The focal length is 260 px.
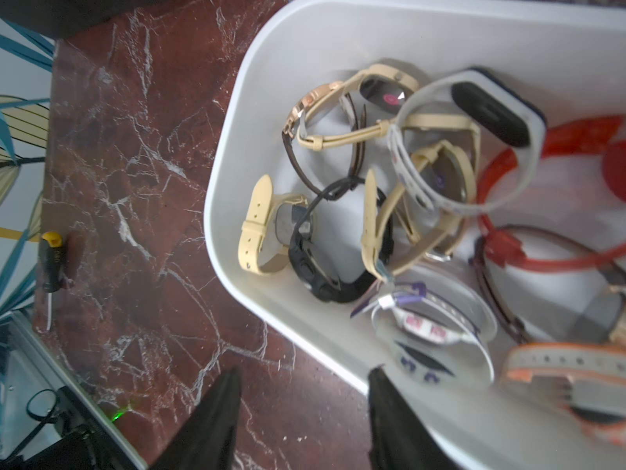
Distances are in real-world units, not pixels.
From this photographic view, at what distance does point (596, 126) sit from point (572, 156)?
1.8 centimetres

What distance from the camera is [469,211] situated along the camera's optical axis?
0.128m

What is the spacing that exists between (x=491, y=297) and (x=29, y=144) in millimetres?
666

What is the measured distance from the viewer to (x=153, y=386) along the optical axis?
1.007 ft

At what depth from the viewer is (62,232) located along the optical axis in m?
0.378

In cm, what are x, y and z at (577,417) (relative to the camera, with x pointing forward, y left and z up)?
(13.1, -12.3, -7.9)

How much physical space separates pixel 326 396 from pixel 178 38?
1.126 ft

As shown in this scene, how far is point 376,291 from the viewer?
6.65 inches

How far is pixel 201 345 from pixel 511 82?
0.308 m

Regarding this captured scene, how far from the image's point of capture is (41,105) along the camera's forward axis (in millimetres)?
421

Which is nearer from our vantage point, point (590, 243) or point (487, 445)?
point (487, 445)

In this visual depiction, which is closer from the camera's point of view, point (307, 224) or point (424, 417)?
point (424, 417)

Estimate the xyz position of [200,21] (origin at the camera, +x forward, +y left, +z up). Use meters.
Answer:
(0.245, 0.108, 0.190)

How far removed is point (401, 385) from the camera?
0.457 feet

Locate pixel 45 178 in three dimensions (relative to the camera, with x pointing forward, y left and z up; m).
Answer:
(0.390, 0.420, 0.082)

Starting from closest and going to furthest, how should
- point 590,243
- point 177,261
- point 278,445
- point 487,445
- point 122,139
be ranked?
point 487,445
point 590,243
point 278,445
point 177,261
point 122,139

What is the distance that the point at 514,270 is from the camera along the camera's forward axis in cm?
15.7

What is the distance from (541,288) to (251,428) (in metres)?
0.253

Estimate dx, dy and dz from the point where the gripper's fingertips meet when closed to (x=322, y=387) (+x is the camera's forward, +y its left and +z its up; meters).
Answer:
(0.122, -0.011, -0.067)

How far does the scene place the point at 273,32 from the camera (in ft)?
0.466

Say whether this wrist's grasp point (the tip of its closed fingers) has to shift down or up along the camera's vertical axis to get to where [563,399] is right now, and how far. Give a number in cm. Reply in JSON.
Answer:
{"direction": "down", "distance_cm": 2.6}

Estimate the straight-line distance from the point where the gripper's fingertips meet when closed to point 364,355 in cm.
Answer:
6.3

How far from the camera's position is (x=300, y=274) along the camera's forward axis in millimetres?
166

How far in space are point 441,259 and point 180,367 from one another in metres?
0.283

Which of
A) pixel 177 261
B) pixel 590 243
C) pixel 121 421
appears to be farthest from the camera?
pixel 121 421

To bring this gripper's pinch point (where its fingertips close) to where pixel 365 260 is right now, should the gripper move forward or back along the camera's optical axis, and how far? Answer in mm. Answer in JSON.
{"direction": "forward", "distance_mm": 57}

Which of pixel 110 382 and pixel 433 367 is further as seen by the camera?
pixel 110 382
